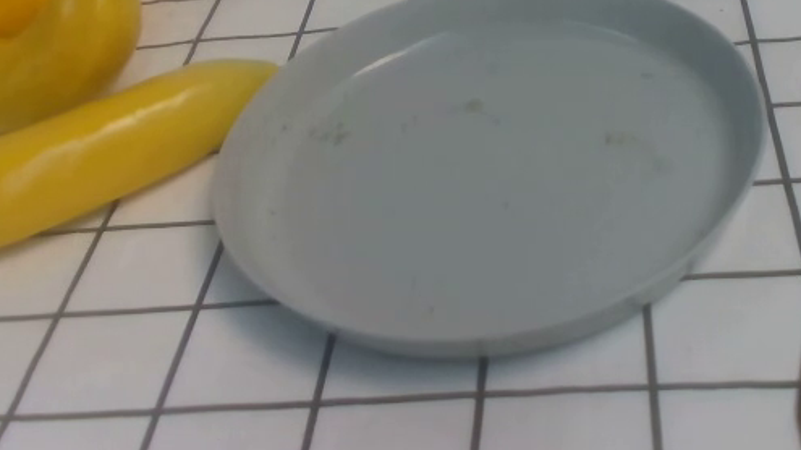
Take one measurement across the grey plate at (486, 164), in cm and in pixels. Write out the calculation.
Actual size: about 18.9 cm
Edge pixels: (212, 190), (760, 147)
Size in the image = sqrt((760 - 212)^2 + (190 - 147)^2) = 550 px
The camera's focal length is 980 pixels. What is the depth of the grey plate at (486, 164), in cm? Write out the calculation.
Depth = focal length * actual size / size in the image = 980 * 18.9 / 550 = 33.7 cm
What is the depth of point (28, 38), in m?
0.40
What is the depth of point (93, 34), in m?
0.39
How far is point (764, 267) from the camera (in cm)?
30.4
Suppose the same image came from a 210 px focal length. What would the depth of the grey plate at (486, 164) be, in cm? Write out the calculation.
Depth = focal length * actual size / size in the image = 210 * 18.9 / 550 = 7.2 cm
